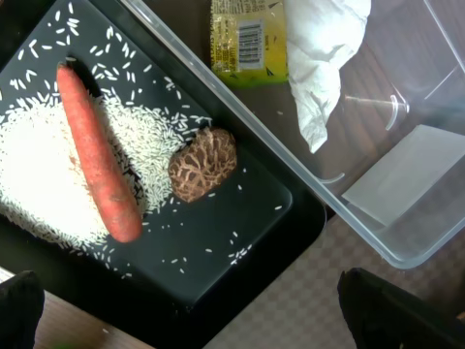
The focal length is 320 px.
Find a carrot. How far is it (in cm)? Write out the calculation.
Position in the image: (110, 193)
Edges: (57, 69), (131, 240)
Apparent size = √((131 − 57)² + (240 − 69)²) = 186 px
True size ≈ 13.2 cm
Depth = focal length × true size ÷ apparent size = 320 × 13.2 ÷ 186 = 22.7 cm
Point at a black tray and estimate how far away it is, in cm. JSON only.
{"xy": [171, 306], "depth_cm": 30.9}
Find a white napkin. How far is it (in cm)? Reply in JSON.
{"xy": [326, 22], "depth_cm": 21.8}
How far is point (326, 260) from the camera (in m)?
0.327
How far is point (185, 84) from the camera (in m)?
0.236
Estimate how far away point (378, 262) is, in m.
0.341
